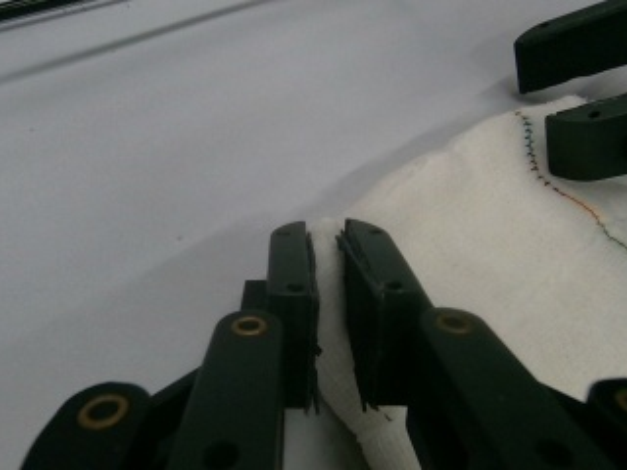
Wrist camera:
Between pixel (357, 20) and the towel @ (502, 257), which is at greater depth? Pixel (357, 20)
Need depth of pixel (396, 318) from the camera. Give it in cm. 7.3 centimetres
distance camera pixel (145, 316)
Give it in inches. 4.0 inches
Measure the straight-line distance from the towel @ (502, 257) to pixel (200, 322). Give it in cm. 8.4 centimetres
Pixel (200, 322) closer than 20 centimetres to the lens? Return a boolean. True
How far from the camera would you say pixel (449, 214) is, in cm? 12.4 centimetres
